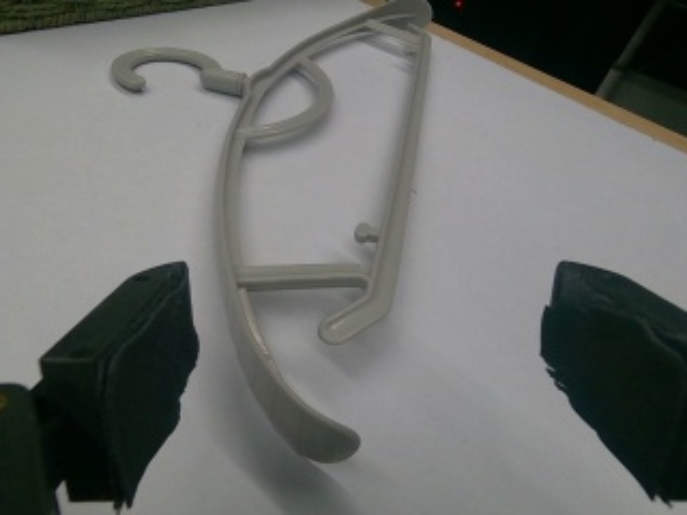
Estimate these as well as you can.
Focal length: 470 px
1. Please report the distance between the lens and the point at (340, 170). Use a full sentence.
Looking through the camera, the point at (340, 170) is about 250 millimetres away.
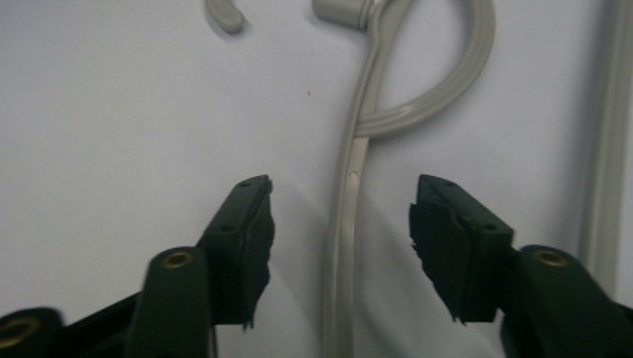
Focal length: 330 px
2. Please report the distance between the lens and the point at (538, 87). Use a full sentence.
Looking through the camera, the point at (538, 87) is about 140 millimetres away.
